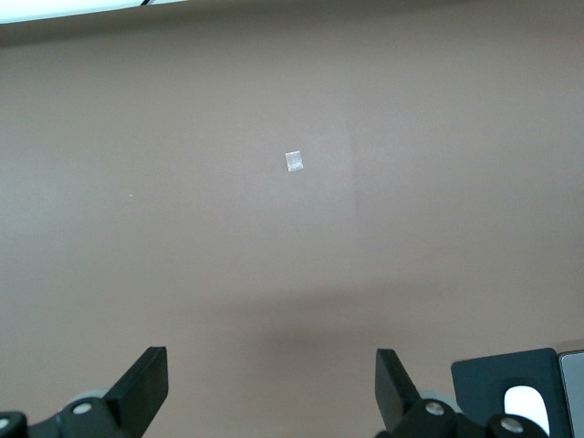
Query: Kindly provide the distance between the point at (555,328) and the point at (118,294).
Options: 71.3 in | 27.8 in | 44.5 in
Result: 27.8 in
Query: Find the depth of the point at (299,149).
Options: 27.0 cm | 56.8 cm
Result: 56.8 cm
